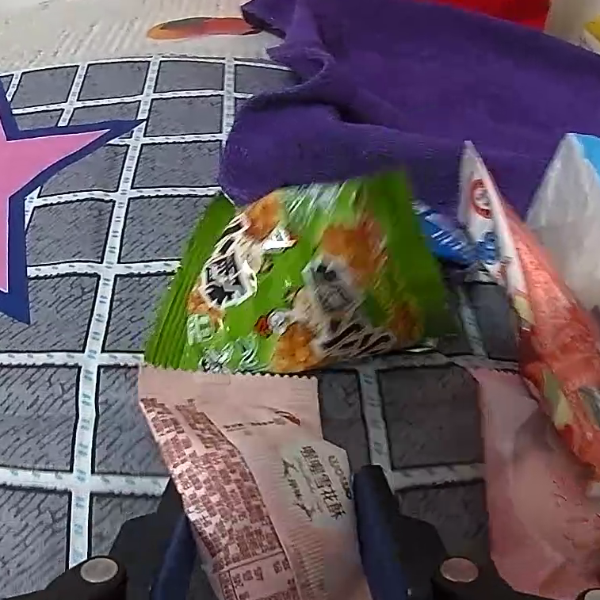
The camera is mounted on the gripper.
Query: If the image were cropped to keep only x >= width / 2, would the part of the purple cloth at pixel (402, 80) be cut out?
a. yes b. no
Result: b
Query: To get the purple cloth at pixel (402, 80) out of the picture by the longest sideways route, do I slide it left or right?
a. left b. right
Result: a
